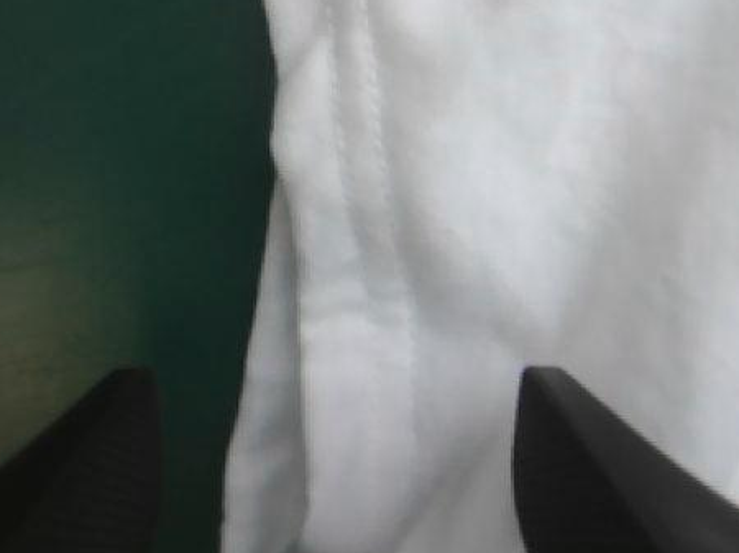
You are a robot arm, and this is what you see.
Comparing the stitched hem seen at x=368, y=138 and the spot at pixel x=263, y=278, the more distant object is the spot at pixel x=263, y=278.
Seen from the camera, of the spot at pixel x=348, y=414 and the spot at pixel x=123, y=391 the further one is the spot at pixel x=348, y=414.
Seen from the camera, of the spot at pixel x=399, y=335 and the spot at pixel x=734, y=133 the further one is the spot at pixel x=399, y=335.
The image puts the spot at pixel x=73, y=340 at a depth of 146 mm.
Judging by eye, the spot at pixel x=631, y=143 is 118 mm from the camera.
